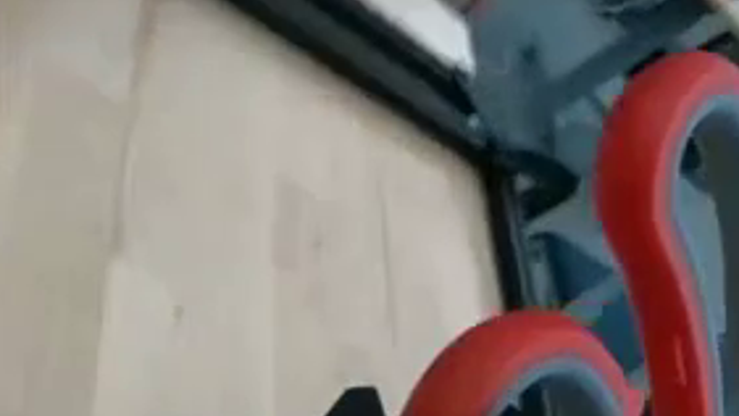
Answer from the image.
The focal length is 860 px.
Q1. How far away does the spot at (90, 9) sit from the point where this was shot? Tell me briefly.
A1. Close to 0.434 m.

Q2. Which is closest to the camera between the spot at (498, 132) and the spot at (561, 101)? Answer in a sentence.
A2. That's the spot at (498, 132).

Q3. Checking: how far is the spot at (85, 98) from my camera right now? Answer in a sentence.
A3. Its depth is about 0.402 m.

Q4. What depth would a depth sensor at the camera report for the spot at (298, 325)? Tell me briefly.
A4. About 0.437 m.

